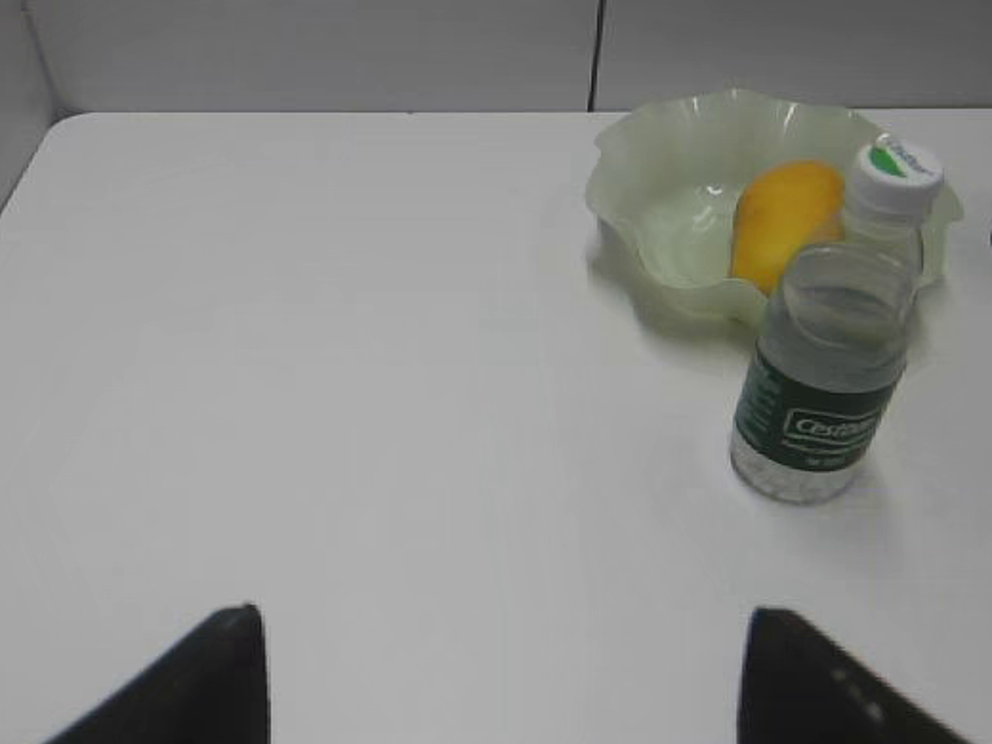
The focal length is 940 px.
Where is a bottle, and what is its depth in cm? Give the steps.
Position in the image: (828, 361)
Endpoints: (784, 501), (898, 140)
Span in pixels = √((898 − 784)² + (501 − 140)²) = 379 px
Real span ≈ 16.9 cm
Depth = focal length × real span ÷ span in pixels = 940 × 16.9 ÷ 379 = 41.9 cm
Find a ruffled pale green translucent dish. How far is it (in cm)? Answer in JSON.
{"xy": [676, 163], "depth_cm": 60.8}
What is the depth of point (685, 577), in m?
0.417
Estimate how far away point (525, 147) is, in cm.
66.7
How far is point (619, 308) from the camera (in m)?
0.545
